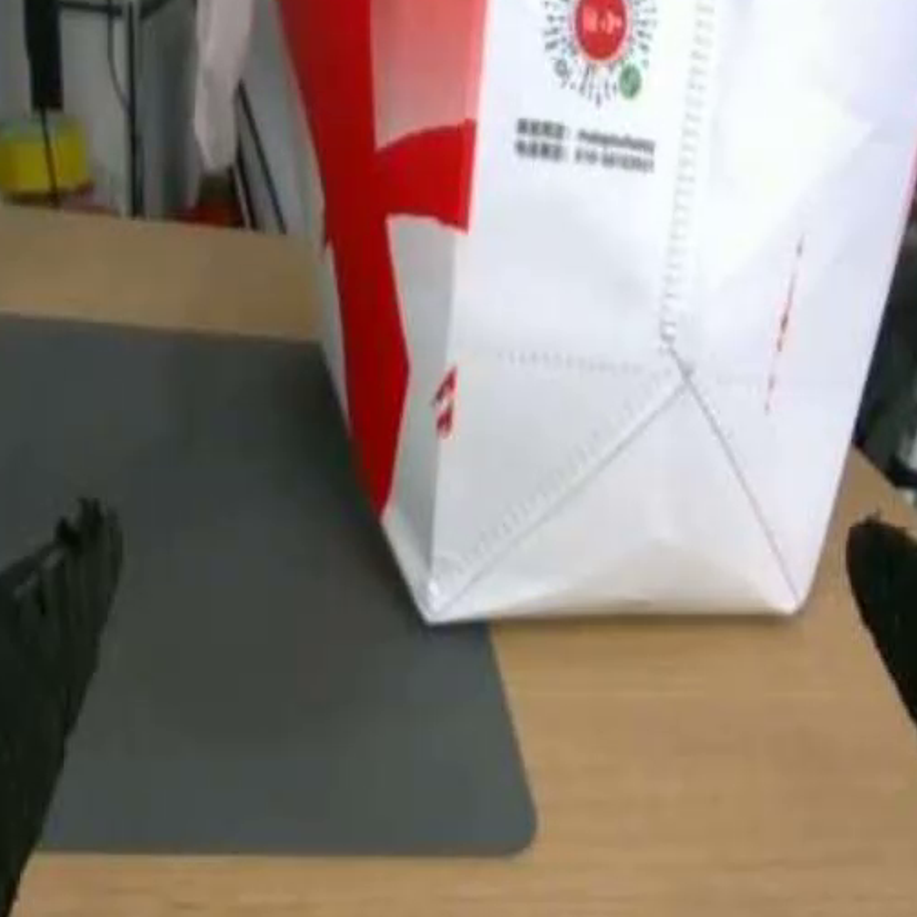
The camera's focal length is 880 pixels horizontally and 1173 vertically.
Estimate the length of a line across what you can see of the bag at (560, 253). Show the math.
Actual size ~ 26.4 cm
Edge pixels: (323, 253), (896, 253)
Size in pixels = 896 - 323 = 573 px
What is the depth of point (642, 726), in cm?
39.1
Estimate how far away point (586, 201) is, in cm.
36.2
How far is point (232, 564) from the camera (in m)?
0.43
